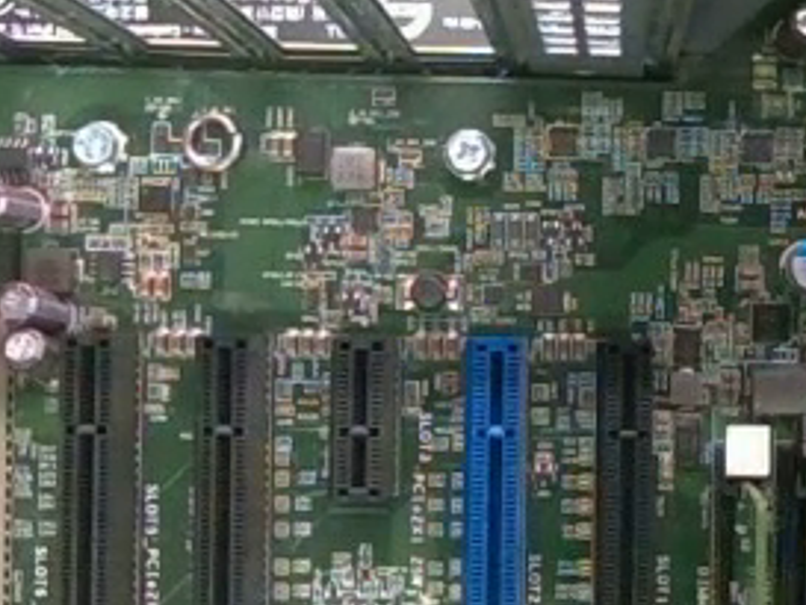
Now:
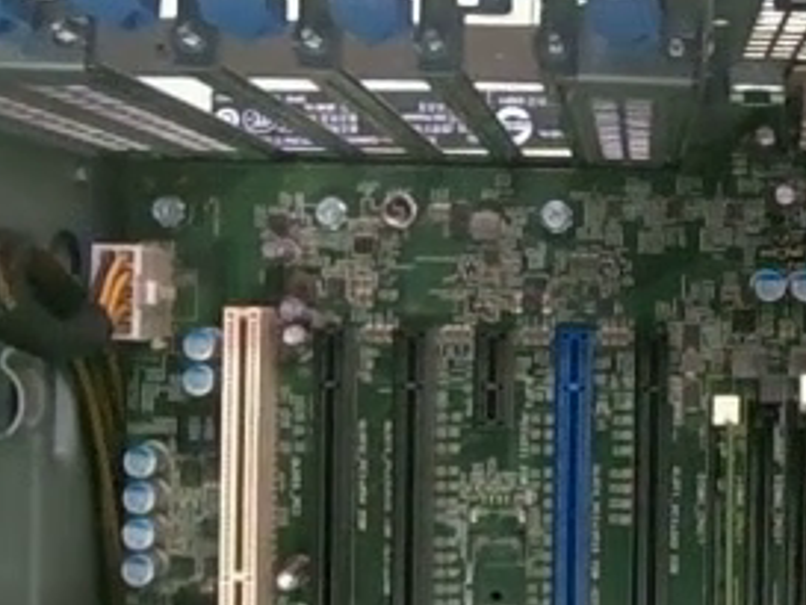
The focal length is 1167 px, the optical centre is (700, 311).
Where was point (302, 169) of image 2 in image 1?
[53, 75]
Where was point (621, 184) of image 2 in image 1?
[575, 103]
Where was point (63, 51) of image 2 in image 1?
out of view
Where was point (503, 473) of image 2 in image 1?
[383, 569]
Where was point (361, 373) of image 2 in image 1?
[150, 407]
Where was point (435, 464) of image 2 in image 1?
[272, 556]
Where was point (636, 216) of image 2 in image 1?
[598, 155]
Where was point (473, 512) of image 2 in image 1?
out of view
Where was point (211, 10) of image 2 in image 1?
out of view
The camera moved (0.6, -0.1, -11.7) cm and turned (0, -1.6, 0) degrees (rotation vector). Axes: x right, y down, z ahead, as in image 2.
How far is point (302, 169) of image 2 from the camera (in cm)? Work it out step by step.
Same point in image 1: (53, 75)
Lens distortion: small
Without the rotation = (53, 75) rotated by (0, 1.6, 0) degrees = (95, 79)
Parallax in x = 95 - 302 = -207 px
Pixels from centre = 95 - 700 = -605 px
Depth = (focal length × move right - pixels from centre × move ahead) / parallax = (1167 × 0.6 - (-605) × (-11.7)) / (-207) = (700.2 - 7078.5) / (-207) = -6378.3 / (-207) = 30.8 cm
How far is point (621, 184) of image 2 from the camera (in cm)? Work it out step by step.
Same point in image 1: (575, 103)
Lens distortion: small
Without the rotation = (575, 103) rotated by (0, 1.6, 0) degrees = (608, 104)
Parallax in y = 104 - 184 = -80 px
Pixels from centre = 104 - 311 = -207 px
Depth = (focal length × move down - pixels from centre × move ahead) / parallax = (1167 × (-0.1) - (-207) × (-11.7)) / (-80) = (-116.7 - 2421.9) / (-80) = -2538.6 / (-80) = 31.7 cm
